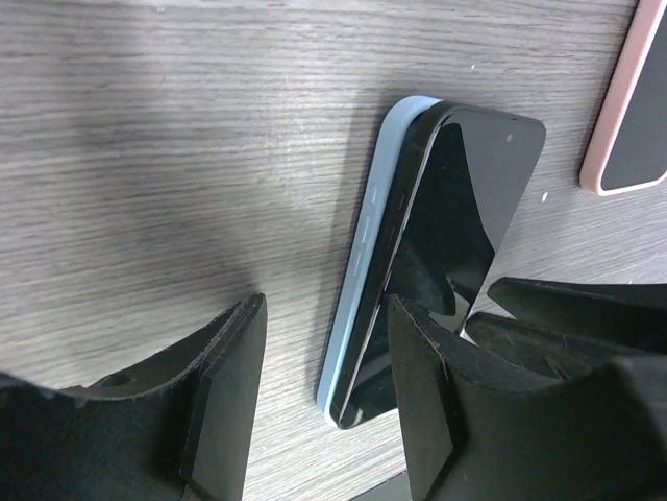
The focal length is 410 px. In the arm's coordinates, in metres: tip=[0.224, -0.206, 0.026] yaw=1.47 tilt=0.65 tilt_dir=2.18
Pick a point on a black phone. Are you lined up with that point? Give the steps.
Black phone: pixel (469, 157)
Where the gripper would land, going straight down: (306, 284)
Offset right in the picture ≈ 0.058 m
Offset up in the picture ≈ 0.047 m
Picture right, in the arm's axes = (cos(yaw), sin(yaw)) = (cos(1.47), sin(1.47)) = (0.101, 0.995)
Picture up, in the arm's axes = (-sin(yaw), cos(yaw)) = (-0.995, 0.101)
Move = offset right · picture right + offset up · picture up = 0.058 · (0.101, 0.995) + 0.047 · (-0.995, 0.101) = (-0.041, 0.062) m
Target = tip + move = (0.224, -0.206) + (-0.041, 0.062) = (0.183, -0.144) m
Length of the move = √((-0.041)² + 0.062²) = 0.074 m
Lined up (within 0.02 m)? 0.074 ≥ 0.02, so no
